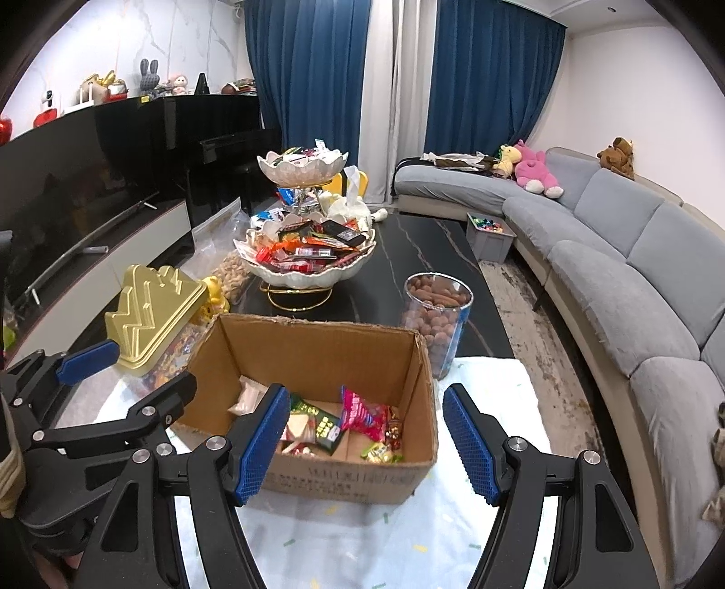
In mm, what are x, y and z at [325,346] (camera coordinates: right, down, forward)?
(-45, 39, 305)

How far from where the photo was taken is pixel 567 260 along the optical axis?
89.8cm

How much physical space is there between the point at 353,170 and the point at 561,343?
1.133 metres

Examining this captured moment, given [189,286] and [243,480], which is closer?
[243,480]

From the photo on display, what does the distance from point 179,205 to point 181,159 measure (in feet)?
1.004

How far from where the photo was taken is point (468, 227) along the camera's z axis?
167.2 centimetres

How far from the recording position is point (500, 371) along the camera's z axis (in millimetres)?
427

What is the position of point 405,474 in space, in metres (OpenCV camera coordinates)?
(0.029, 0.121, 0.181)

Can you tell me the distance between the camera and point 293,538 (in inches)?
8.92

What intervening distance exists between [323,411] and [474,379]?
0.241 m

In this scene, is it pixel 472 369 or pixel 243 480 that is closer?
pixel 243 480

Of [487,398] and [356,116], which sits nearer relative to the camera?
[487,398]

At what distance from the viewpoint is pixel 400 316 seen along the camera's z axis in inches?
21.50

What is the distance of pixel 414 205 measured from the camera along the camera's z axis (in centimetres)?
177.3

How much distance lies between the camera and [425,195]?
1.701m

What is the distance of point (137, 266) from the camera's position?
0.300 m

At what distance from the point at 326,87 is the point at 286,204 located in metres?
1.880

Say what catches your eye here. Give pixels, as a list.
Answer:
- grey sofa (634, 272)
